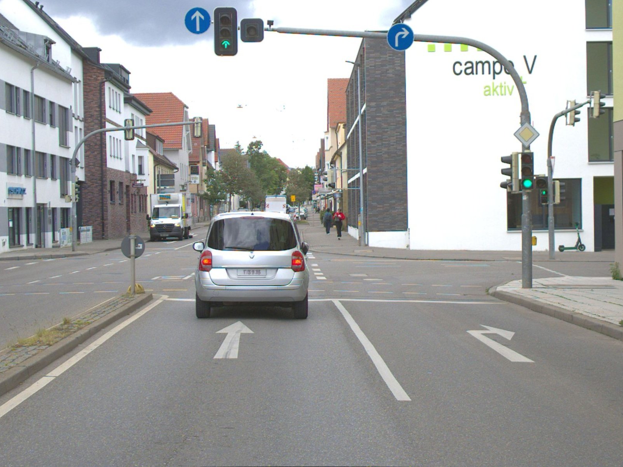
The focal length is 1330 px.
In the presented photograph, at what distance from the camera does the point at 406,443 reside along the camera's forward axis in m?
8.89

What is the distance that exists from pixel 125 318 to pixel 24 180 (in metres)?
42.8

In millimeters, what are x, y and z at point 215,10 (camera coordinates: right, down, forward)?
(-2093, -4854, 29174)

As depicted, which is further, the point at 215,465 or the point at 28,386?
the point at 28,386

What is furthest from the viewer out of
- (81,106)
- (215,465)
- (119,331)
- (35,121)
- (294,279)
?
(81,106)

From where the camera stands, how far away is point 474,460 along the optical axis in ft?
27.5

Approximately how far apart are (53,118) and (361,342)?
54.3 m

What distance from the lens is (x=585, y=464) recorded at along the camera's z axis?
8268mm

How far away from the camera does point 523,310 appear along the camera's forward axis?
21.8 m

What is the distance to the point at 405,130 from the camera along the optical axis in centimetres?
5872

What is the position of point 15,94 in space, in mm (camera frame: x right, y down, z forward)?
(-13042, -6076, 58658)

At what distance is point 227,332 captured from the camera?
16.9m

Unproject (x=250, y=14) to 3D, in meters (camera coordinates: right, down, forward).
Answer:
(-1.31, -4.70, 28.85)

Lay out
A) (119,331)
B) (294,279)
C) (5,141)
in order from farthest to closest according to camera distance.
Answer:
(5,141) → (294,279) → (119,331)

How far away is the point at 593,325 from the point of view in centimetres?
1877

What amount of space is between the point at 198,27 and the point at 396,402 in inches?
777

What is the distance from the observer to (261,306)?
1939 centimetres

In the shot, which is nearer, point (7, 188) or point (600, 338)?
point (600, 338)

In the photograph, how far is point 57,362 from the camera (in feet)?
42.9

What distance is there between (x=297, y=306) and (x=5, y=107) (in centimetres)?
4091

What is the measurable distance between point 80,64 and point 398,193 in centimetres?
2534

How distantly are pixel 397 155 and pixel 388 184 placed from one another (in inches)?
52.6

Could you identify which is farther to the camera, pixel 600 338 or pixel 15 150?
pixel 15 150
